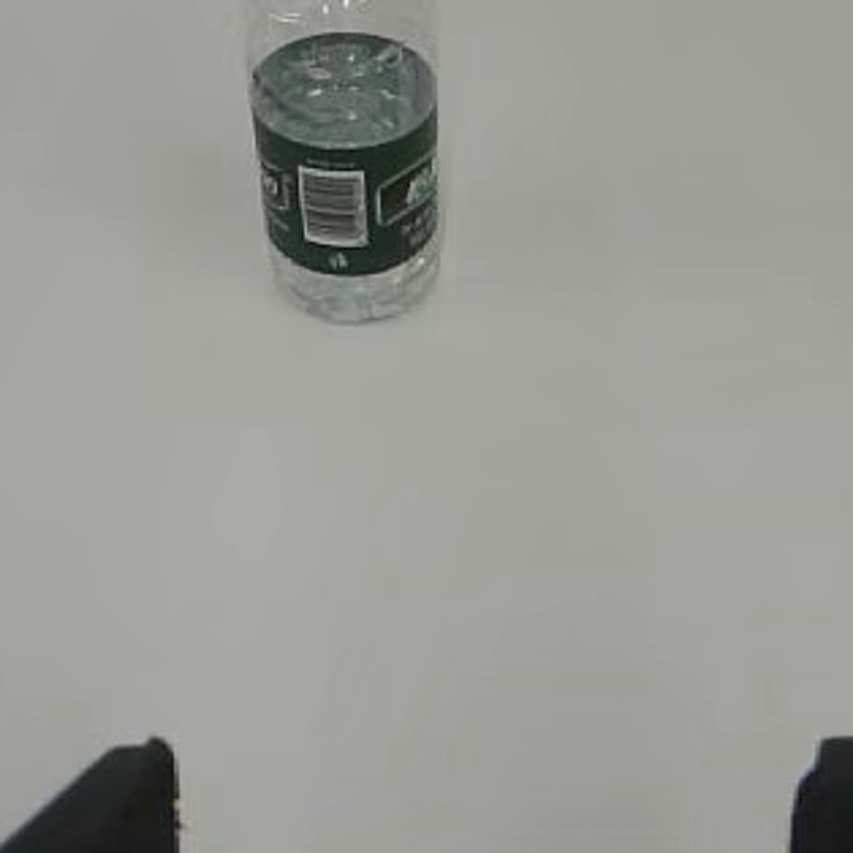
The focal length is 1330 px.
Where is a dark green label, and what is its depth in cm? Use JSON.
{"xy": [354, 210], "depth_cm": 43.3}
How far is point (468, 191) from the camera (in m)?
0.524
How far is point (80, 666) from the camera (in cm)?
37.8
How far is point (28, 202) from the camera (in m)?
0.502
